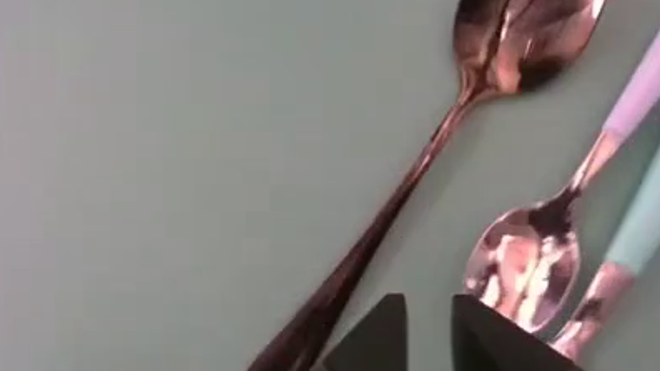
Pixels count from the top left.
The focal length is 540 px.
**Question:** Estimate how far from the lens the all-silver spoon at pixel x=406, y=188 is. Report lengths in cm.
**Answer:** 15.8

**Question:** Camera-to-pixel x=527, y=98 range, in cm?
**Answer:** 16.1

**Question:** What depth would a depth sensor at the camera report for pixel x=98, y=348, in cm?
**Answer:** 16.2

